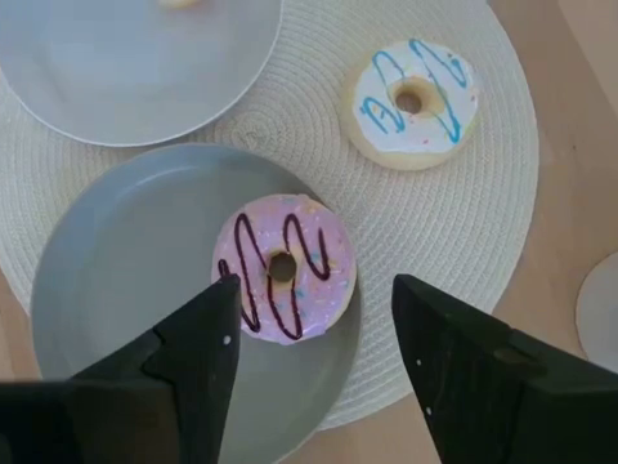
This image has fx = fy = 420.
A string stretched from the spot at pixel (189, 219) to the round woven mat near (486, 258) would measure 183 mm.
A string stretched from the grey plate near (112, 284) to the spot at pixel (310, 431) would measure 144 mm.
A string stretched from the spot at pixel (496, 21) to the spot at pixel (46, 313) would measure 336 mm.
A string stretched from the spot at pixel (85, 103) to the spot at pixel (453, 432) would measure 287 mm.
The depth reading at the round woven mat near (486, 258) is 260 mm.
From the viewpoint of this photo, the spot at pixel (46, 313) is 232 mm away.
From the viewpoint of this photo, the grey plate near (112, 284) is 247 mm away.
